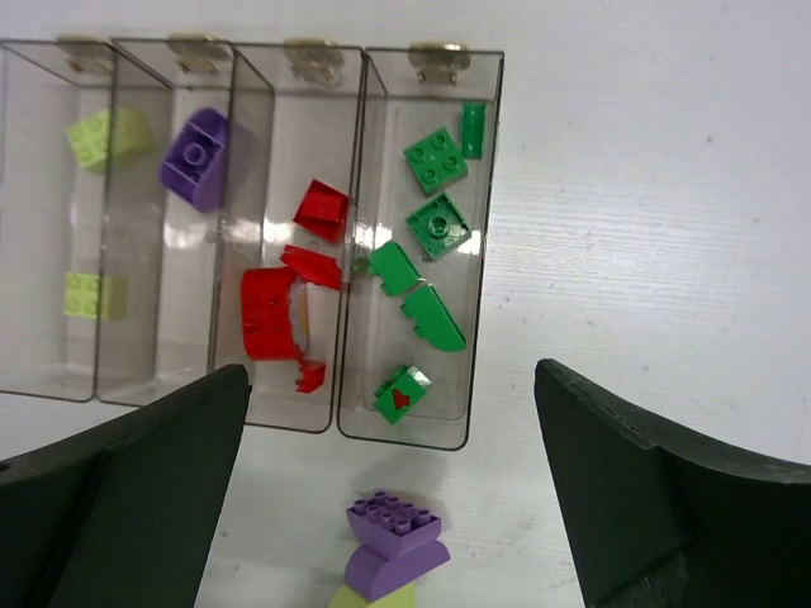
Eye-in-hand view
If the green brick at 80,284 stays put and the red lego at 322,209 is nudged sideways toward it, is the red lego at 322,209 nudged left or right?
[A] left [B] right
[A]
If this image had been mistakenly mirrored left-to-right, on which side of the red lego at 322,209 would the purple brick at 193,165 appear, left or right?
[A] left [B] right
[B]
Which of the image's two halves, left or right, should you print if you want the purple brick at 193,165 in the print?
[A] right [B] left
[B]
If the green brick at 80,284 had to be moved to sit on the centre marker, should it go left or right?
[A] right [B] left
[A]
